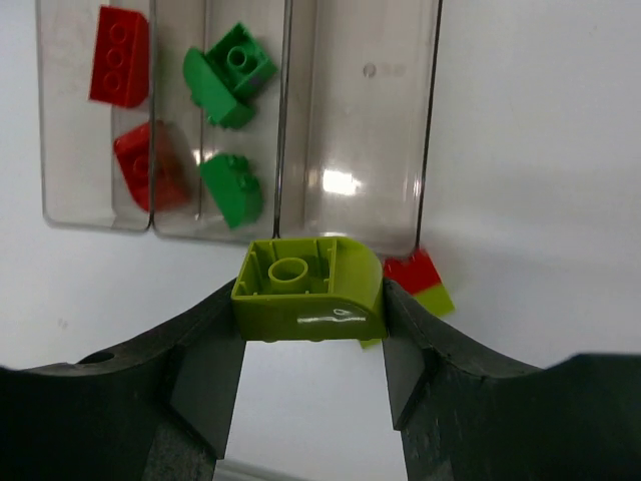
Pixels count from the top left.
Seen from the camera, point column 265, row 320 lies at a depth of 4.9 in.
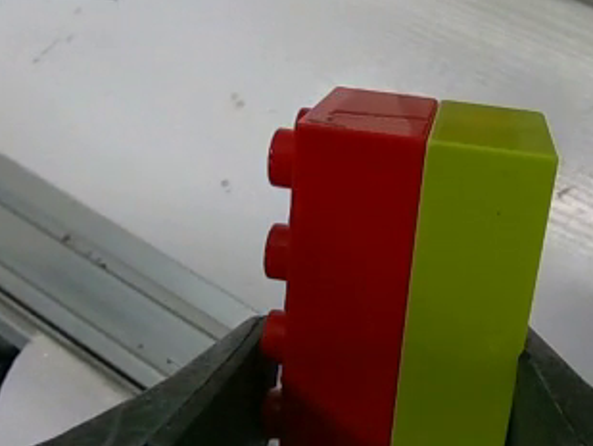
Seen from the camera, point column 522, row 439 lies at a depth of 4.2 in.
